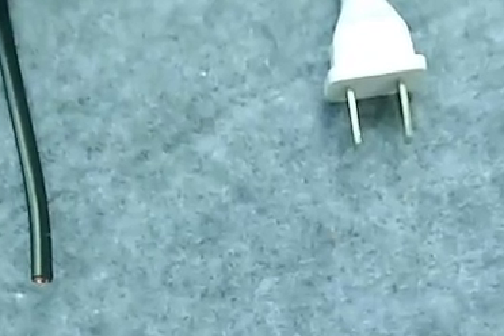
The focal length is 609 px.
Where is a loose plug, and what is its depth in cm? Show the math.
Location: (374, 46)
Edges: (332, 37), (414, 45)
Apparent size = √((414 − 332)² + (45 − 37)²) = 82 px
Real size ≈ 2.0 cm
Distance from the camera = focal length × real size / apparent size = 609 × 2.0 / 82 = 14.9 cm
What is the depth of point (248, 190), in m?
0.163
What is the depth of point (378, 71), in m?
0.149
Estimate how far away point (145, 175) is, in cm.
16.6
